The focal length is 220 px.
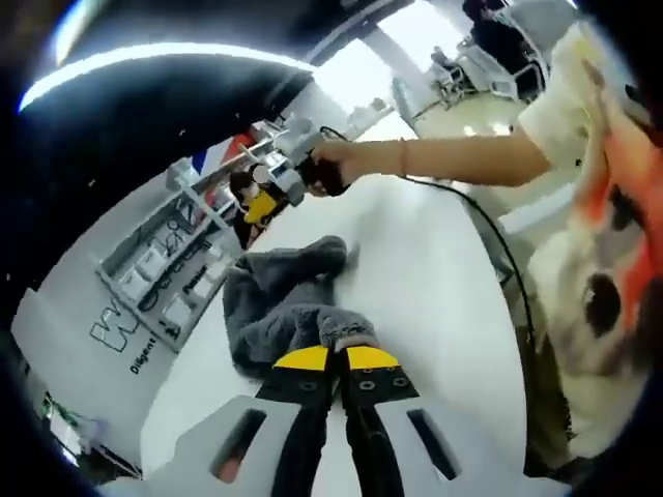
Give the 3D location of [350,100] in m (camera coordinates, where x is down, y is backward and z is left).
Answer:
(-3.754, -4.674, -0.400)

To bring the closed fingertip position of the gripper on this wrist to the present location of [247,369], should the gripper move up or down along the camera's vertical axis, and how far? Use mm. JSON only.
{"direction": "down", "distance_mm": 117}

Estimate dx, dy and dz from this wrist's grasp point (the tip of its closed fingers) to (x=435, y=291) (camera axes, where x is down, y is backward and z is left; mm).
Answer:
(-16, -39, -84)

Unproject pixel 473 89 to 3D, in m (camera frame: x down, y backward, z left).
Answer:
(-3.296, -2.947, -2.877)

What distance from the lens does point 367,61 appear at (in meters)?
3.835

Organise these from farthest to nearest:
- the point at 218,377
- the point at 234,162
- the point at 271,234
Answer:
the point at 234,162, the point at 271,234, the point at 218,377

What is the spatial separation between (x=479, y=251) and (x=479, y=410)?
0.125m

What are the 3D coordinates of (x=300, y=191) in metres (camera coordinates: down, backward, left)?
(-0.085, -0.315, 0.050)

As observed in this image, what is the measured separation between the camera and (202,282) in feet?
6.787

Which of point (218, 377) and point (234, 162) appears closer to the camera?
point (218, 377)

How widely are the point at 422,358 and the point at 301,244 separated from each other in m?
0.427

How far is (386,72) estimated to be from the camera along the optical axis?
12.811 feet

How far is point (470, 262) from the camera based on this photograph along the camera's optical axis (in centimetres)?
15.4

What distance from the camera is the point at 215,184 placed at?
325.0 centimetres

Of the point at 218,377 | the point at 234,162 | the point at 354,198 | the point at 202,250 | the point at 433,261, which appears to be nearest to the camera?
the point at 433,261

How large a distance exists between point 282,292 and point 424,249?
0.190 meters

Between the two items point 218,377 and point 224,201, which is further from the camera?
point 224,201

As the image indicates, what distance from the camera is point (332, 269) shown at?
289 mm

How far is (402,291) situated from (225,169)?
11.795 feet

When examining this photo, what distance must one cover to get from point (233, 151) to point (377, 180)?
4554mm

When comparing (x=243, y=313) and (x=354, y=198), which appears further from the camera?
(x=354, y=198)

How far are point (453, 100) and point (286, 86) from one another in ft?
12.890

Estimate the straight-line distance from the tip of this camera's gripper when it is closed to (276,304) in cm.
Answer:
19.9

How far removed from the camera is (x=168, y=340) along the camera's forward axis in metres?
1.456

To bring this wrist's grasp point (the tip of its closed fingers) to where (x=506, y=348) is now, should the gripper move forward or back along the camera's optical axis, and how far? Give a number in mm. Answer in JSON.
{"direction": "back", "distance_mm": 34}

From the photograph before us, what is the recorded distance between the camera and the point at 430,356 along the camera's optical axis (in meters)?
0.126

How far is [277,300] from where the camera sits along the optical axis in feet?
0.981
